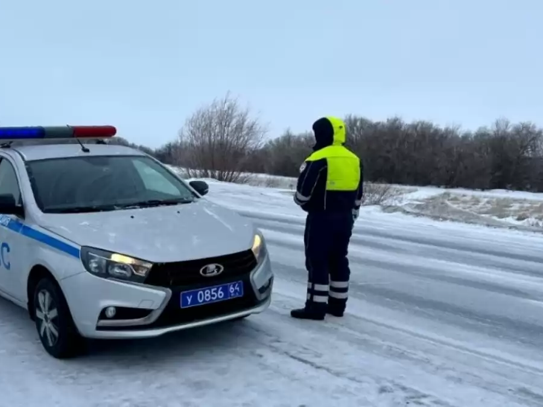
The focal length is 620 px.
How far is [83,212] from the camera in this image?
5.16m

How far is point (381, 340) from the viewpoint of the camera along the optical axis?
524 centimetres

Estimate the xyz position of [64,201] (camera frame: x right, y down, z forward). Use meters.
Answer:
(-1.77, -0.02, 5.35)

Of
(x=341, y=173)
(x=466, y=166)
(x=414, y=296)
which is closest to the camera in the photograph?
(x=341, y=173)

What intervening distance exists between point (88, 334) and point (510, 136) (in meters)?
75.4

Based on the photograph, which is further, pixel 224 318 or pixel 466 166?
pixel 466 166

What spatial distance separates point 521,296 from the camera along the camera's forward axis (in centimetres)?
711

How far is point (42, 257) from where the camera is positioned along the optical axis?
4778 mm

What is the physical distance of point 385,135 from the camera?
239 feet

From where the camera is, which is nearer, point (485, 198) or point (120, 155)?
point (120, 155)

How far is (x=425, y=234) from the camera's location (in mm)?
12397

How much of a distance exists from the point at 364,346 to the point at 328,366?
23.0 inches

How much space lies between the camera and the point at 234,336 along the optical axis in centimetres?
527

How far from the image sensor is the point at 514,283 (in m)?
7.84

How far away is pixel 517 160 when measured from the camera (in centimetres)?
7055

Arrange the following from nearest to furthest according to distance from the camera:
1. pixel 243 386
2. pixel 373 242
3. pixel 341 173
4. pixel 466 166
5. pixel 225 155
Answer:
pixel 243 386 < pixel 341 173 < pixel 373 242 < pixel 225 155 < pixel 466 166

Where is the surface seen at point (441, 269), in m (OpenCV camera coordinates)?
(2.35, 0.91, 8.65)

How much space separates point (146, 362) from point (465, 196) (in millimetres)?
42153

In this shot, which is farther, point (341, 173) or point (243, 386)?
point (341, 173)

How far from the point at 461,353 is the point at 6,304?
434 centimetres

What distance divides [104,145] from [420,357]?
3836 millimetres

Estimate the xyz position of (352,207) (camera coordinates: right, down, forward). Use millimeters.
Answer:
(744, 33, 5759)

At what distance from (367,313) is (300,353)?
56.3 inches
